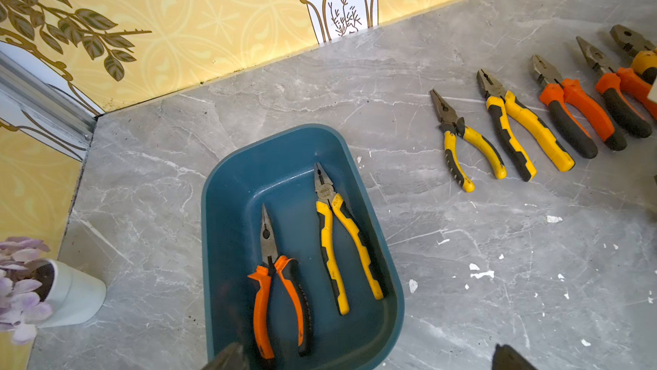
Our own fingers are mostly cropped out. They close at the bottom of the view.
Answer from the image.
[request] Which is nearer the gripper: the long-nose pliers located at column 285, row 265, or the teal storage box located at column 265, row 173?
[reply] The long-nose pliers.
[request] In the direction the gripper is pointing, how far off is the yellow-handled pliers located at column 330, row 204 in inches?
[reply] Around 8.4 inches.
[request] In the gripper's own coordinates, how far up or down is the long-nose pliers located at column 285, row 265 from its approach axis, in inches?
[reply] 3.1 inches down.
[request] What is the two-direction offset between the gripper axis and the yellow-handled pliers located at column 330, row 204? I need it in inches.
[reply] 1.6 inches left / 1.5 inches down.
